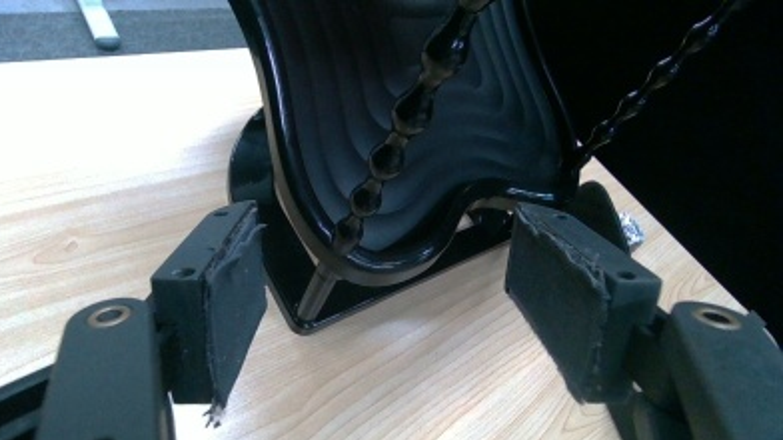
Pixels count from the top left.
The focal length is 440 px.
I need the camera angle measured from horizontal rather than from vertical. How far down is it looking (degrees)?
Around 46°.
